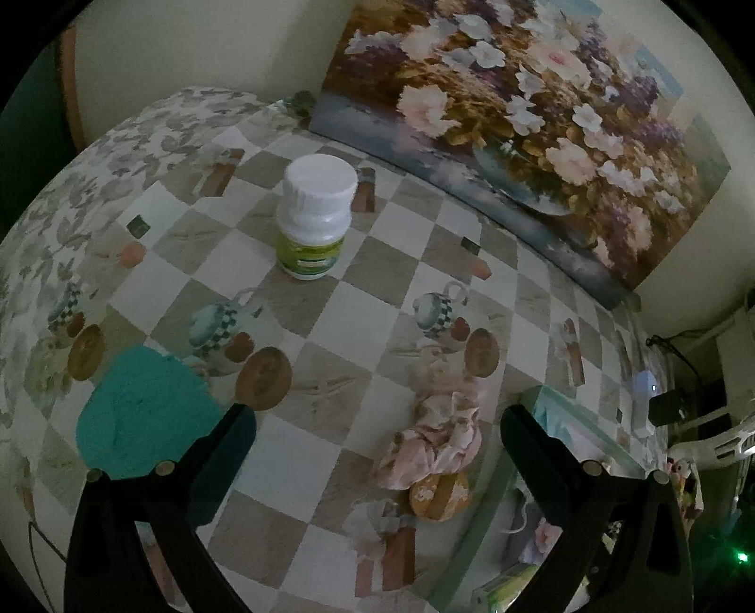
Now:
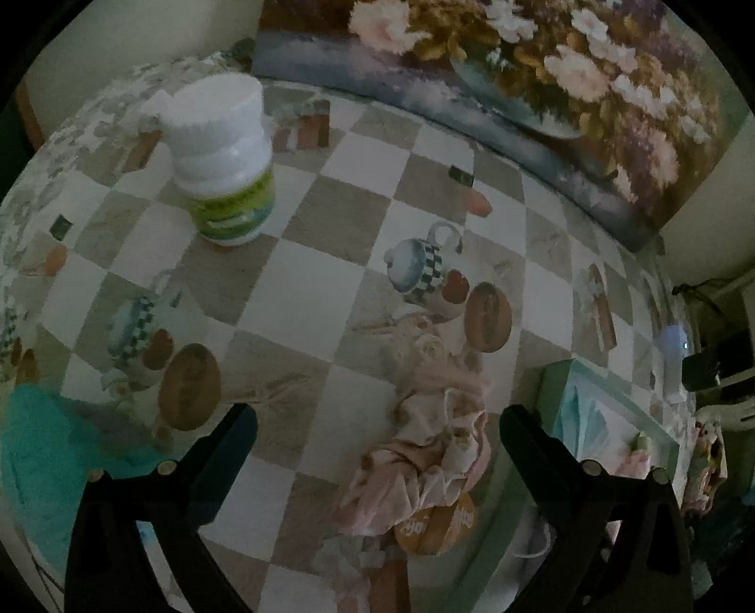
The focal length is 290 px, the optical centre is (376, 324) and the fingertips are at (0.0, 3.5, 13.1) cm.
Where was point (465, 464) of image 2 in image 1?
[464, 442]
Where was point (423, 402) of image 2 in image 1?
[437, 401]
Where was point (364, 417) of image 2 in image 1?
[394, 412]
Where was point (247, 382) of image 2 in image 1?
[313, 379]
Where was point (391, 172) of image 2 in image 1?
[420, 239]
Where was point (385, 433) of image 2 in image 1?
[407, 424]
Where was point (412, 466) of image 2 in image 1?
[429, 443]
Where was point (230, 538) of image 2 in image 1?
[280, 501]
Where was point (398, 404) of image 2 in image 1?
[419, 403]
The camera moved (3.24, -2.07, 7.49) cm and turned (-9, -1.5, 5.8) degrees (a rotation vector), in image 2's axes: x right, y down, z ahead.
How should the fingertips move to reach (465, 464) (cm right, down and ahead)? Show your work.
Match in image 1: (464, 442)
Lens distortion: significant, but it mostly cancels in the depth
With the camera's turn undone = (464, 442) rotated by (9, 1.5, -5.8) degrees = (477, 383)
Disparity in y = 383 - 464 = -81 px
Pixels from centre = 383 - 324 = 59 px
Depth = (focal length * move down - pixels from centre * move ahead) / disparity = (290 * (-2.07) - 59 * 7.49) / (-81) = (-600.3 - 441.91) / (-81) = -1042.21 / (-81) = 12.9 cm
Right of the camera ~ 4.4 cm
Down from the camera ~ 7.1 cm
Offset = (right, down, depth) - fingertips = (4.4, 7.1, 12.9) - (0.0, 3.5, 13.1) = (4.4, 3.6, -0.2) cm
If I closed now, would that point be between the fingertips? no
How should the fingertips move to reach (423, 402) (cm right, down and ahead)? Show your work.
Match in image 1: (437, 401)
Lens distortion: small
With the camera's turn undone = (437, 401) rotated by (9, 1.5, -5.8) degrees = (448, 347)
Disparity in y = 347 - 402 = -55 px
Pixels from centre = 347 - 324 = 23 px
Depth = (focal length * move down - pixels from centre * move ahead) / disparity = (290 * (-2.07) - 23 * 7.49) / (-55) = (-600.3 - 172.27) / (-55) = -772.57 / (-55) = 14.0 cm
Right of the camera = (x - centre x) * depth / focal length = (423 - 376) * 14.0 / 290 = 2.3 cm
Down from the camera = (y - centre y) * depth / focal length = (402 - 324) * 14.0 / 290 = 3.8 cm
Offset = (right, down, depth) - fingertips = (2.3, 3.8, 14.0) - (0.0, 3.5, 13.1) = (2.3, 0.3, 0.9) cm
If I closed now, would that point be between the fingertips? maybe
